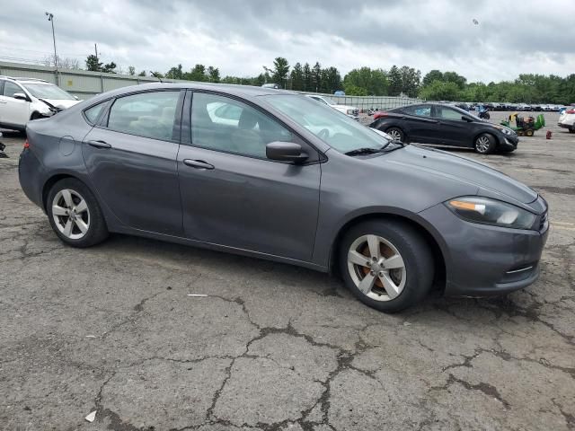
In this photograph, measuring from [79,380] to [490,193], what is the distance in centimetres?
272

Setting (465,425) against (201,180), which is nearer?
(465,425)

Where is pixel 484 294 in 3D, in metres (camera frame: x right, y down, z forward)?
(1.27, 0.51, 3.13)

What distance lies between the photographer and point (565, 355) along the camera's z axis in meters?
2.94

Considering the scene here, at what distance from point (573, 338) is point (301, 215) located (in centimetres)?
195

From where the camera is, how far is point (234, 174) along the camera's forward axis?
11.7ft

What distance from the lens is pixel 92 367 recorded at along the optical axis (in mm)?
2660

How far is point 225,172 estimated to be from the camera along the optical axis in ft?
11.8

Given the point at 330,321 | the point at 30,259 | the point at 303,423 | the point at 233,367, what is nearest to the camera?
the point at 303,423

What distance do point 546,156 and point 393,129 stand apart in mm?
4238

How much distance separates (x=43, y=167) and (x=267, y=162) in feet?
7.21

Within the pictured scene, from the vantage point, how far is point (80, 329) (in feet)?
10.0

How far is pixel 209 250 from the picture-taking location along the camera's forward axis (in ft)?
14.6

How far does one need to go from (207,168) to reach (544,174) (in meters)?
8.48

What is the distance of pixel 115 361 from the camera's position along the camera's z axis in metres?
2.73

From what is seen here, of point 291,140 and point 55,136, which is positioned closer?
point 291,140

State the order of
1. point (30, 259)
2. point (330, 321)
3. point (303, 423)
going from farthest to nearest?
point (30, 259) → point (330, 321) → point (303, 423)

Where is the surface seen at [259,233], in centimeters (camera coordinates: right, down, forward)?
(-21, 14, 359)

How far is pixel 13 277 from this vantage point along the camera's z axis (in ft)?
12.5

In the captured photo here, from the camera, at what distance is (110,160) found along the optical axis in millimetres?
4020

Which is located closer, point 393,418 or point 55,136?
point 393,418

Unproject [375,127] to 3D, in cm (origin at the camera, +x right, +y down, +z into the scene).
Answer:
(268, -271, 1484)

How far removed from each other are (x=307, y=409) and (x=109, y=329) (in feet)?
4.69
